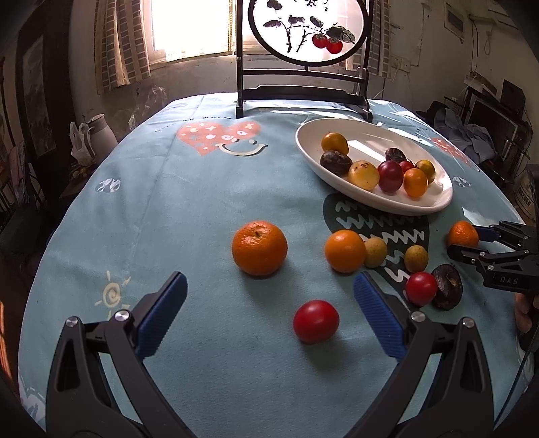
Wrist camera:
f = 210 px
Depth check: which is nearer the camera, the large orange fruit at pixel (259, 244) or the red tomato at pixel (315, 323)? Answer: red tomato
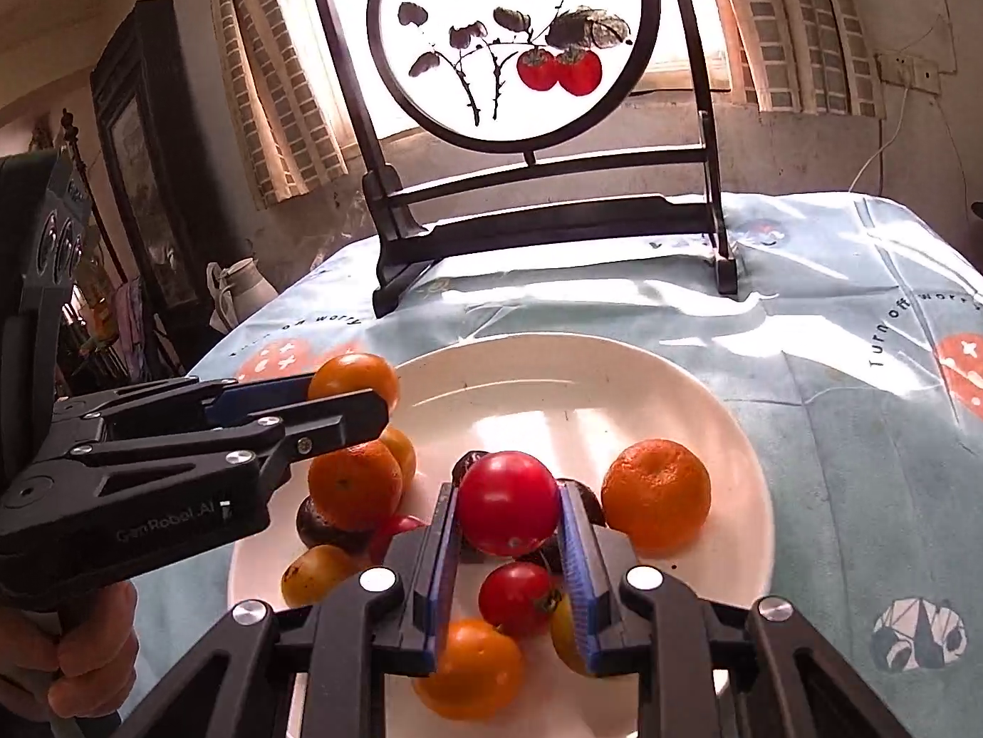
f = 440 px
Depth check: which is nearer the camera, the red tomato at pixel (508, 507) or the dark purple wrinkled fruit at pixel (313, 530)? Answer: red tomato
